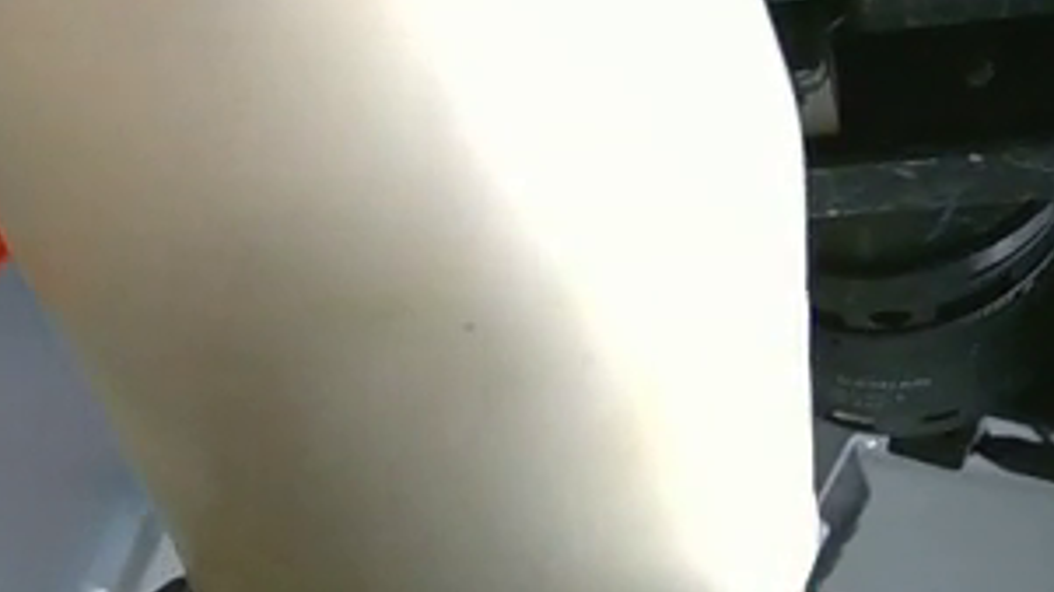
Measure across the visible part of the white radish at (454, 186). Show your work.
Real span ≈ 5.4 cm
Edge pixels: (90, 373), (770, 25)
Apparent span = sqrt((770 - 90)^2 + (373 - 25)^2) = 764 px
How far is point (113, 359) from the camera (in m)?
0.107
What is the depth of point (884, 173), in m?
0.159
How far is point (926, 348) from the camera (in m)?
0.216
